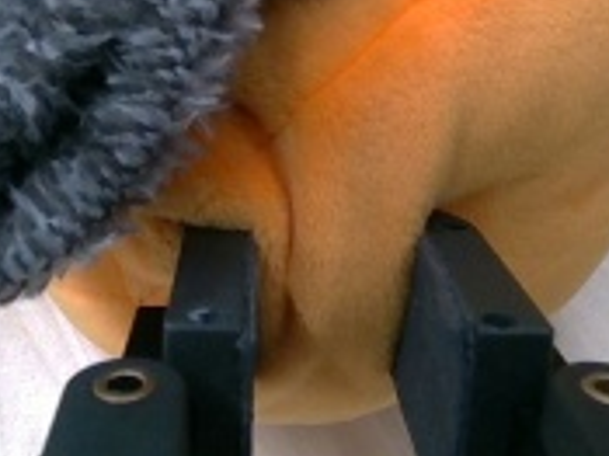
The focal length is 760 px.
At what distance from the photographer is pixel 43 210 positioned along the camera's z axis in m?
0.091

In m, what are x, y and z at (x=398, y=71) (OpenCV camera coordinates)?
(0.011, -0.019, 0.094)

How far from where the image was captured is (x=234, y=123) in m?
0.088

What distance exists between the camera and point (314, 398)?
0.335 ft

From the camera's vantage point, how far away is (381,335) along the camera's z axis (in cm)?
9.5

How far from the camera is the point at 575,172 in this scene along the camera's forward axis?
0.102m

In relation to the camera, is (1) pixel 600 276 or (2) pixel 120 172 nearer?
(2) pixel 120 172

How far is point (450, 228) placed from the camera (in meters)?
0.093

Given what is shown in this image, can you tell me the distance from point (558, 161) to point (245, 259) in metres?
0.043

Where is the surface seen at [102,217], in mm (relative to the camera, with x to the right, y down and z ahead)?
(-25, -1, 93)

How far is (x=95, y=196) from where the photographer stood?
0.092 metres

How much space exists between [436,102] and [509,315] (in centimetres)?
2.6

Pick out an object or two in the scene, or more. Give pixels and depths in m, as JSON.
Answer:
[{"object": "orange plush toy", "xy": [485, 67], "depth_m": 0.084}]

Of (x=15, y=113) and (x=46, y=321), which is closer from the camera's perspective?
(x=15, y=113)

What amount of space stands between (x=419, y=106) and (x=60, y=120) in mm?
44

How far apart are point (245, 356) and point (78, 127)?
0.126ft

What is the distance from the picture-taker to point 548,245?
0.117m

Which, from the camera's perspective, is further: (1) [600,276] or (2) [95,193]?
(1) [600,276]
